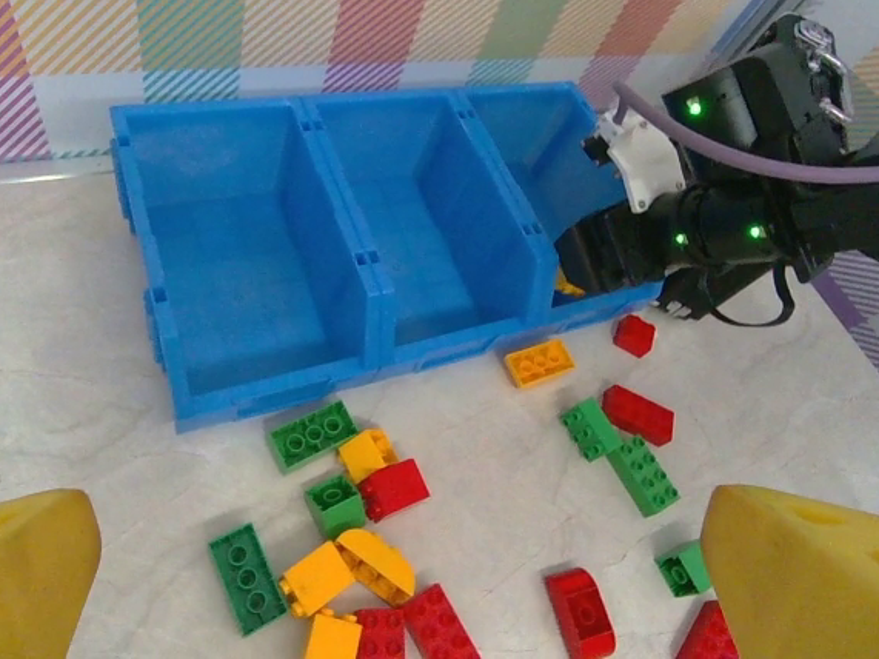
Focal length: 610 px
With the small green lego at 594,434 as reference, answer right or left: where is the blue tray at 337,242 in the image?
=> left
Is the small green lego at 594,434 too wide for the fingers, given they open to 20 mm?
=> yes
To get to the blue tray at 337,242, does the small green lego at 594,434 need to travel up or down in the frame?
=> up
